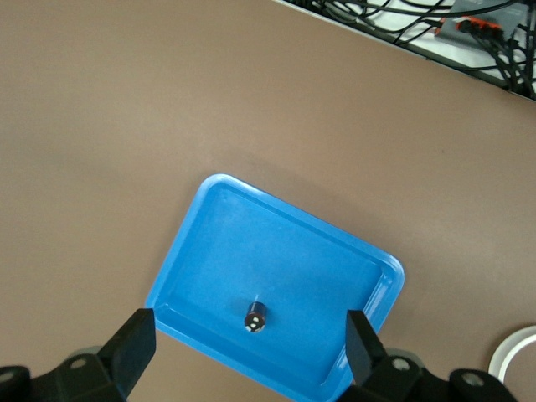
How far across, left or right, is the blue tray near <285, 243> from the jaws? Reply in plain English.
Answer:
1.3 inches to the right, more or less.
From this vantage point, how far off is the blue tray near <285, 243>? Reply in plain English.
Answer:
20.2 inches.
